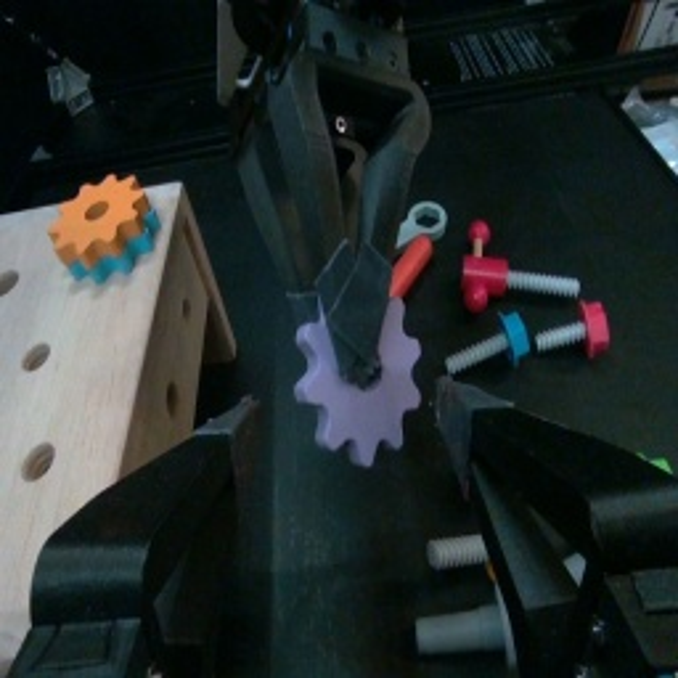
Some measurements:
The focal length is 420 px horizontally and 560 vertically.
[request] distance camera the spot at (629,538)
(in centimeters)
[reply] 7.2 cm from the camera.
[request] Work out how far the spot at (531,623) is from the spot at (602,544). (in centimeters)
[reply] Somewhere around 3.8 cm.
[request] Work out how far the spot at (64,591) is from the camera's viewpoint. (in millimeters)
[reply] I'd say 69 mm.
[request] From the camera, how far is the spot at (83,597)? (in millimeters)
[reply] That's 69 mm.
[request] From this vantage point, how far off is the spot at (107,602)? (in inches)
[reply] Roughly 2.7 in.
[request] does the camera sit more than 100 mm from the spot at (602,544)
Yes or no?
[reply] No
